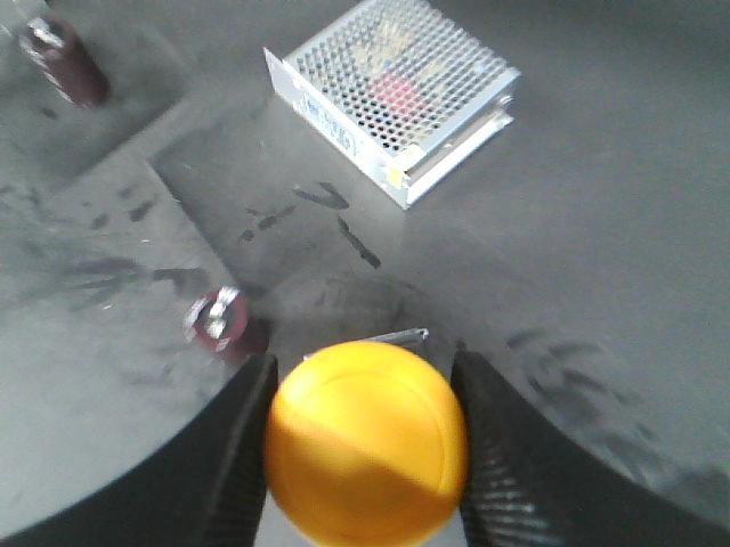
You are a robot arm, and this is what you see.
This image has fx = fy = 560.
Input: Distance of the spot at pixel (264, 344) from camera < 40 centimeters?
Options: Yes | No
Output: Yes
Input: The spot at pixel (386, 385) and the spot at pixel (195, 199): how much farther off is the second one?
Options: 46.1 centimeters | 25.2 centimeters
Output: 25.2 centimeters
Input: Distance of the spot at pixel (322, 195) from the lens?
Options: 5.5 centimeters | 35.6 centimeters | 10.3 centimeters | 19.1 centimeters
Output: 35.6 centimeters
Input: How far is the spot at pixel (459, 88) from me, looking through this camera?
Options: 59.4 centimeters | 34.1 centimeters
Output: 34.1 centimeters
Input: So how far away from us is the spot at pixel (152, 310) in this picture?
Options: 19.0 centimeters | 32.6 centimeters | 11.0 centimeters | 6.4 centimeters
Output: 32.6 centimeters
